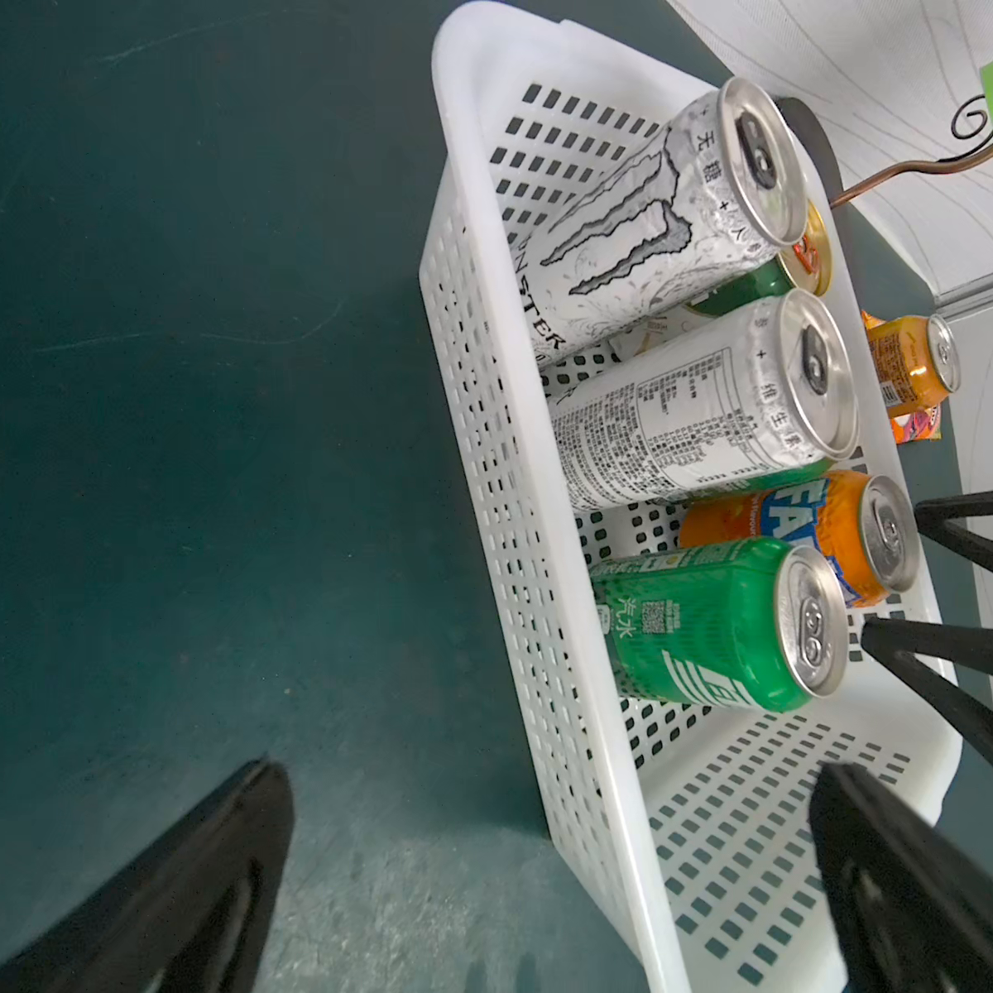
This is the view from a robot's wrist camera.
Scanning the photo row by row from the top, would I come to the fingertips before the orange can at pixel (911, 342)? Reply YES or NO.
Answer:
NO.
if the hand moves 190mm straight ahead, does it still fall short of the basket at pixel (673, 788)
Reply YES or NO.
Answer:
NO.
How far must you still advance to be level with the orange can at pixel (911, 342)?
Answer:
Roughly 312mm.
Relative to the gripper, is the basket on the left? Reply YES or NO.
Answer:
NO.
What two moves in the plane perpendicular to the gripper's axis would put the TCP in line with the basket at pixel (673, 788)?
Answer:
Right 63mm and down 179mm.
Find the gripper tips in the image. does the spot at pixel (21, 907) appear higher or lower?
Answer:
Lower.
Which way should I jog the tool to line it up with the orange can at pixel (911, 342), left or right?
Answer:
Right.
